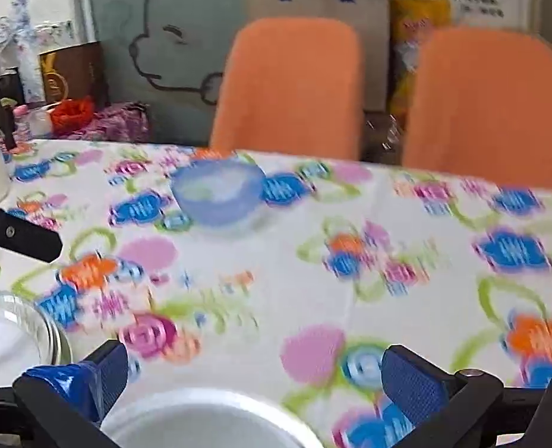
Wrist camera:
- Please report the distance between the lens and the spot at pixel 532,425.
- 65 mm
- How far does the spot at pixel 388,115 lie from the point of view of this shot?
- 1209 mm
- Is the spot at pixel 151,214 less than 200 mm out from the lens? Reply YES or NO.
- NO
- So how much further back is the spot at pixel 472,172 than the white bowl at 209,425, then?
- 679 mm
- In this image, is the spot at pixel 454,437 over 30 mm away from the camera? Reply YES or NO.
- YES
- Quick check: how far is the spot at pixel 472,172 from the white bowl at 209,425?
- 857 mm
